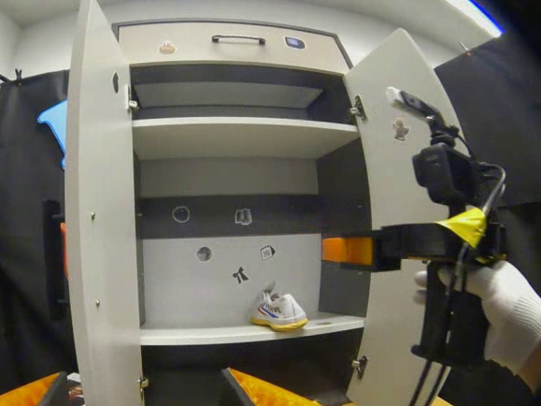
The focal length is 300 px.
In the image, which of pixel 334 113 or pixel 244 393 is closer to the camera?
pixel 244 393

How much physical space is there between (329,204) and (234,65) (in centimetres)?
43.8

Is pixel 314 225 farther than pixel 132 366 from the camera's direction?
Yes

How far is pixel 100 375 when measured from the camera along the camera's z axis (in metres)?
0.202

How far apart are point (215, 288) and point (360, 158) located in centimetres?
49.8

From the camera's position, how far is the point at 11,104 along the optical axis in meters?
0.735

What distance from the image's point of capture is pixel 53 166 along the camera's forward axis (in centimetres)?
78.2

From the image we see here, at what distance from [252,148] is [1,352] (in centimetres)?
101.6

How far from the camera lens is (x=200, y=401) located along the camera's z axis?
1.524ft

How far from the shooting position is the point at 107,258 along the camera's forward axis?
0.274m

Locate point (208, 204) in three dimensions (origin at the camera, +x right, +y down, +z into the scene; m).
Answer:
(-0.155, 0.004, 0.746)

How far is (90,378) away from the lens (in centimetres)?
18.2

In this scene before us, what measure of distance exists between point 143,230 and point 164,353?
1.182ft

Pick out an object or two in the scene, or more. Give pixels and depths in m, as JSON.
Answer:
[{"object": "handle", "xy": [236, 40], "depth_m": 0.546}]

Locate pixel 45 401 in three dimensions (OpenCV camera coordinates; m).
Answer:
(-0.083, 0.092, 0.068)

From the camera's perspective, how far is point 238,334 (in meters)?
0.468

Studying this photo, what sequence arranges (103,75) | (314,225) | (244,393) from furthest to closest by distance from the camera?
1. (314,225)
2. (103,75)
3. (244,393)

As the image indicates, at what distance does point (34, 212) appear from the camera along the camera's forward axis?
28.24 inches
